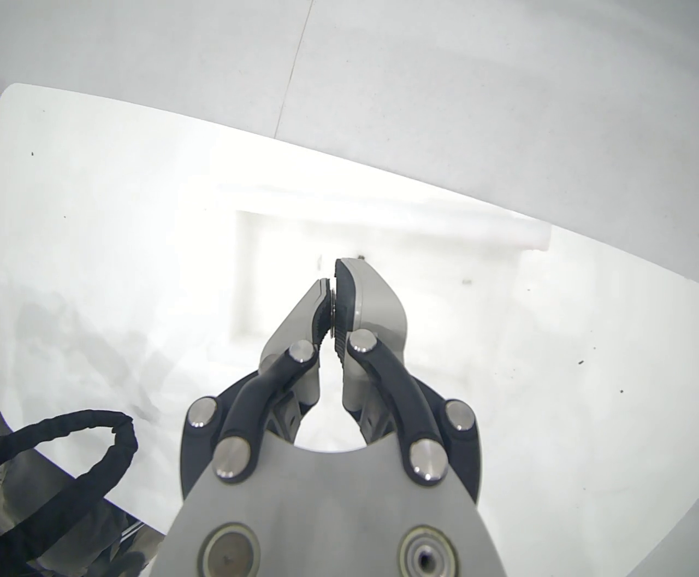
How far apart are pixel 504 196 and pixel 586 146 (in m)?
0.27

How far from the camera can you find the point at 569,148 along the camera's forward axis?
0.69 metres

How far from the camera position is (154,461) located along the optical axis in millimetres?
346

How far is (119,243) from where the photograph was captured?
0.29m

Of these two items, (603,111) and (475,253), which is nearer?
(475,253)

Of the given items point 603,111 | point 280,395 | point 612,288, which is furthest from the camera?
point 603,111

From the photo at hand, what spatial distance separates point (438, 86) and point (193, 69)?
2.502ft

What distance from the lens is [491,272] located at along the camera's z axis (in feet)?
0.69

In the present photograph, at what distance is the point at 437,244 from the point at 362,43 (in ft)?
2.70

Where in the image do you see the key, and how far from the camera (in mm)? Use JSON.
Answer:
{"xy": [331, 311], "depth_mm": 119}

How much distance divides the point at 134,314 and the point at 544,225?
418mm

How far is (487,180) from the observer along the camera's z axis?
28.57 inches

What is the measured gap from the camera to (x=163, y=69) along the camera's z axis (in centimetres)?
80.6

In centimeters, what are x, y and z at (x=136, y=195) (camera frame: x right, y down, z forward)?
(-22.4, -8.7, 27.6)

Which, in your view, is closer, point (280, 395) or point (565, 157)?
point (280, 395)

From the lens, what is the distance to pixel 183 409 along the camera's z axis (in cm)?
31.7

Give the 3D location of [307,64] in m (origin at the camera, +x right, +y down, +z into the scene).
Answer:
(-0.100, -0.626, 0.753)

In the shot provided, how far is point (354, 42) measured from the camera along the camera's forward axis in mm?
727
